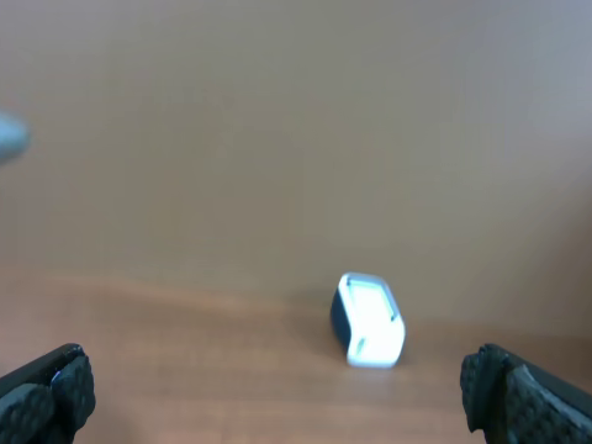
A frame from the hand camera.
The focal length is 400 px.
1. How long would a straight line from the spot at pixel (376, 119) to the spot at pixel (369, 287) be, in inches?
10.7
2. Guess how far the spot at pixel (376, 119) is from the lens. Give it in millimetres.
633
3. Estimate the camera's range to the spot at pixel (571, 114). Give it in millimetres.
698
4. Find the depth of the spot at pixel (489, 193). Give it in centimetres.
72.3
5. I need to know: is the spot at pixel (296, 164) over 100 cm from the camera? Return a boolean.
false
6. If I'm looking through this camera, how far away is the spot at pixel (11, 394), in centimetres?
6.8
